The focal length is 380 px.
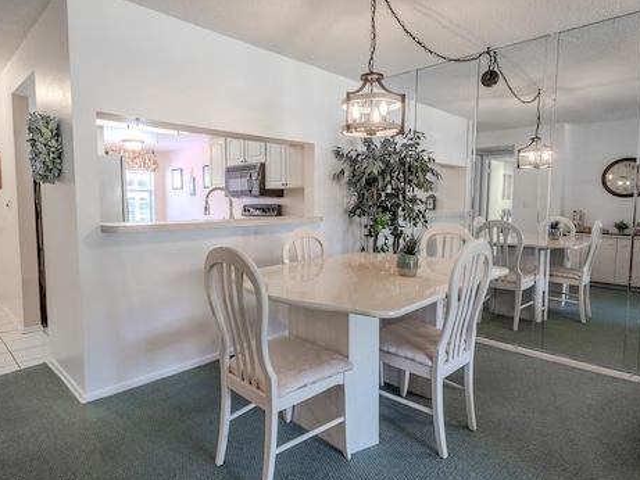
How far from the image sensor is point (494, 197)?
12.4 ft

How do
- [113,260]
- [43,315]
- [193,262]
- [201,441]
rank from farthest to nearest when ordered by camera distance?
[43,315], [193,262], [113,260], [201,441]

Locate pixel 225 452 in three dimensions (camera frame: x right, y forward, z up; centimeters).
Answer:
(-46, 181, -102)

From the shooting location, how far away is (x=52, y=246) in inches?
96.3

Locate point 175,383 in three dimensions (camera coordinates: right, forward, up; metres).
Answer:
(-0.98, 2.49, -0.96)

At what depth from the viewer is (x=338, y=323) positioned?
6.14ft

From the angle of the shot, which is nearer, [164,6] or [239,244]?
[164,6]

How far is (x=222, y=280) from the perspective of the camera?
154 cm

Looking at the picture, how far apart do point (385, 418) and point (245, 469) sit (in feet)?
2.79

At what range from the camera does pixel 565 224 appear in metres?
3.59

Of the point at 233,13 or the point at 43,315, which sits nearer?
the point at 233,13

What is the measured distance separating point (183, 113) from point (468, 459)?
2.60 meters

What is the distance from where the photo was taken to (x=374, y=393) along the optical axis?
1950 millimetres

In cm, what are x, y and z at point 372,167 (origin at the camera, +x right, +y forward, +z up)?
(47, 357, 68)

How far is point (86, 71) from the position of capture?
2039 mm

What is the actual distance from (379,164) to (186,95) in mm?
1839

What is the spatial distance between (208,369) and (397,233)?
221cm

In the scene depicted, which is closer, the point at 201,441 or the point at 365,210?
the point at 201,441

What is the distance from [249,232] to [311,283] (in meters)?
1.26

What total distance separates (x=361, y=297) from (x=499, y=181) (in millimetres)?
2683

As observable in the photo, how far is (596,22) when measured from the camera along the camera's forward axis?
286 centimetres

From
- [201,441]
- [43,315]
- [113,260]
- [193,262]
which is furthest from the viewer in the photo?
[43,315]

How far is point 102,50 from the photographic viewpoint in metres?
2.09
